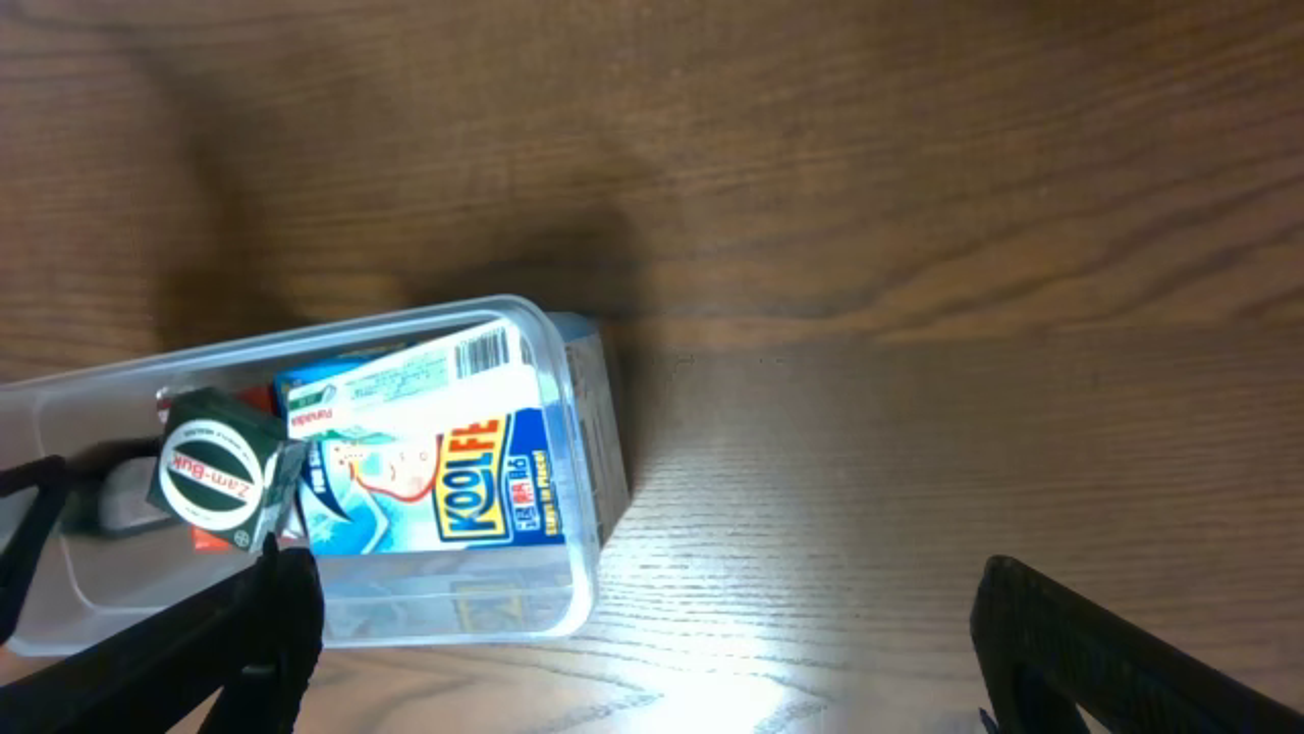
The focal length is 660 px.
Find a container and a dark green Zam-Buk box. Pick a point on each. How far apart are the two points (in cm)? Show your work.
Container: pixel (485, 594), depth ~ 31.1 cm
Dark green Zam-Buk box: pixel (229, 467), depth ~ 32.0 cm
Offset in the image plane ~ 14.0 cm
Depth offset = 32.0 - 31.1 = 0.9 cm
Straight-line distance = sqrt(offset in the image plane**2 + depth offset**2) = sqrt(14.0**2 + 0.9**2) = 14.0 cm
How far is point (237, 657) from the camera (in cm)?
7.7
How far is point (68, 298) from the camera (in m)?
0.413
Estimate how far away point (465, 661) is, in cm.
37.9
